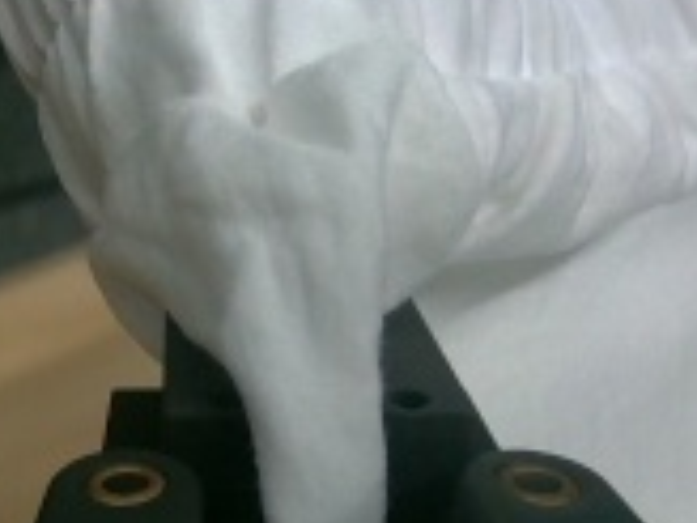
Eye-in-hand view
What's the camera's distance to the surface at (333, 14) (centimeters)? ~10.6 cm
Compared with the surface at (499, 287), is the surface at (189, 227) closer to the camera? yes
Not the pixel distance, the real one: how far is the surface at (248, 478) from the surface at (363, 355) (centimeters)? ~1.5 cm
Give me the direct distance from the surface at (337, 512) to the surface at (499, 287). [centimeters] ~7.3 cm
